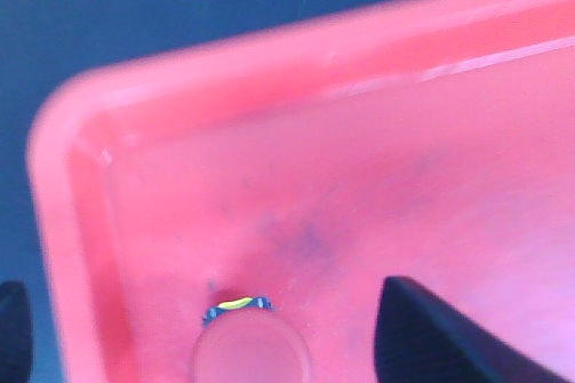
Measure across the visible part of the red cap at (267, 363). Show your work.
True size ≈ 3.8 cm
Opposite edges: (193, 374), (309, 358)
Apparent size = sqrt((309 - 193)^2 + (374 - 358)^2) = 117 px
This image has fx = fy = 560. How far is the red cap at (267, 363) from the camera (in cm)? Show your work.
Distance = focal length * true size / apparent size = 560 * 3.8 / 117 = 18.2 cm
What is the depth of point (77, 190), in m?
0.251
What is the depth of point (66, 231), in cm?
24.0
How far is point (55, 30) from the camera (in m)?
0.293
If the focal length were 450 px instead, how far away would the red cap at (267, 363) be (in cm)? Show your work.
Distance = focal length * true size / apparent size = 450 * 3.8 / 117 = 14.6 cm
